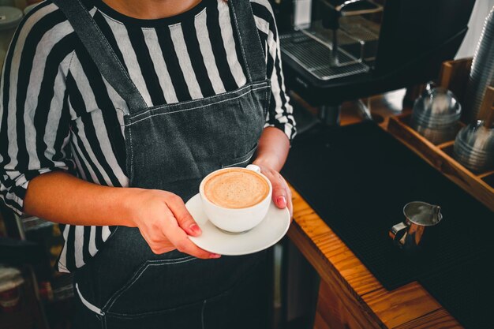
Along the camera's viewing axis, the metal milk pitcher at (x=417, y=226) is 48 inches out.
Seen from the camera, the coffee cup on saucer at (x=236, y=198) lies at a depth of 42 inches.
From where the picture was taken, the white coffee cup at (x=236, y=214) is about 41 inches away.
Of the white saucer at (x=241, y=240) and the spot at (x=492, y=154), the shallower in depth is the white saucer at (x=241, y=240).
